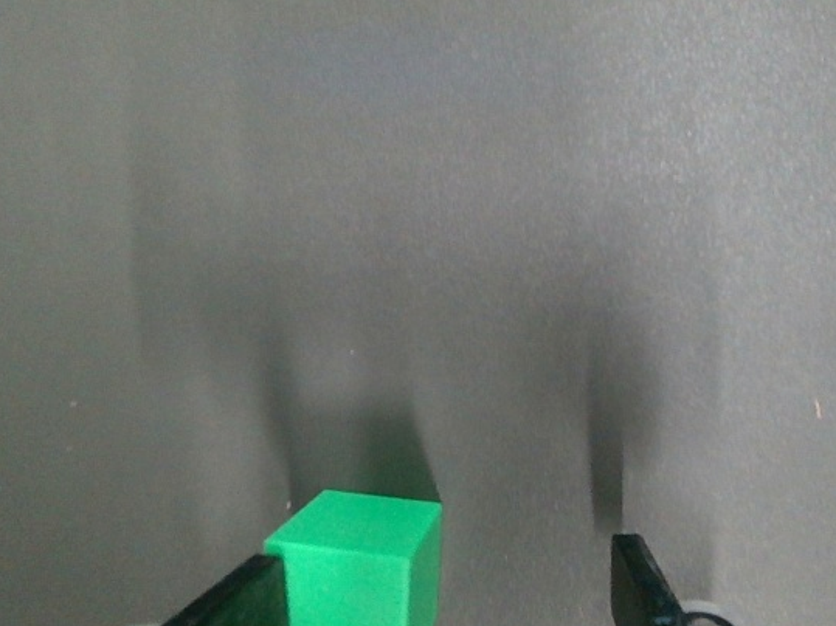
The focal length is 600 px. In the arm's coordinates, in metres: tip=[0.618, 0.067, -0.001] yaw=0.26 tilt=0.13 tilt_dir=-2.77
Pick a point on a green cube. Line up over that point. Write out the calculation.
Green cube: pixel (359, 591)
Spot straight below the gripper: (449, 579)
Offset right in the image ≈ -0.016 m
Offset up in the image ≈ 0.010 m
Image right, in the arm's axes = (cos(yaw), sin(yaw)) = (cos(0.26), sin(0.26)) = (0.966, 0.257)
Image up, in the arm's axes = (-sin(yaw), cos(yaw)) = (-0.257, 0.966)
Move = offset right × image right + offset up × image up = -0.016 × (0.966, 0.257) + 0.010 × (-0.257, 0.966) = (-0.018, 0.006) m
Target = tip + move = (0.618, 0.067) + (-0.018, 0.006) = (0.600, 0.073) m
Distance to move = √((-0.018)² + 0.006²) = 0.019 m
Already lined up (within 0.02 m)? 0.019 < 0.02, so yes
